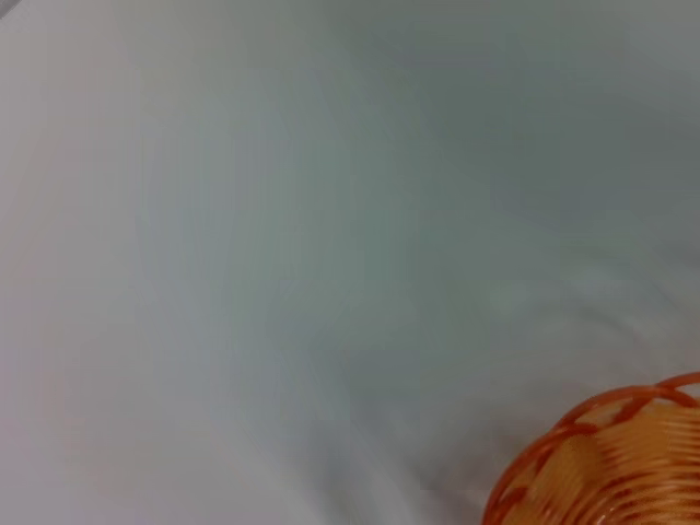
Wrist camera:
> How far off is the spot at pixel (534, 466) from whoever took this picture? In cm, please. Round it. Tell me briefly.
Somewhere near 20cm.
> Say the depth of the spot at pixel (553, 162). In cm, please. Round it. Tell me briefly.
23cm from the camera.
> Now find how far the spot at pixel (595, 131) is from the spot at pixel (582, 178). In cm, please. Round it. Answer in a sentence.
I'd say 2cm.
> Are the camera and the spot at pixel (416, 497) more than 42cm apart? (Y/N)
N
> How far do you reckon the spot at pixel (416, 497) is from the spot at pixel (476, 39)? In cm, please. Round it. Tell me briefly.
About 16cm apart.
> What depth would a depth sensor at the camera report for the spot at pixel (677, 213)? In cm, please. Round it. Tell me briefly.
23cm, roughly.
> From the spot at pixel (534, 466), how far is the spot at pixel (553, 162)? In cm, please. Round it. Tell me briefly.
Around 10cm.
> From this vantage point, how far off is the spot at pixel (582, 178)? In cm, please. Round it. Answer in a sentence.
It's roughly 23cm from the lens.
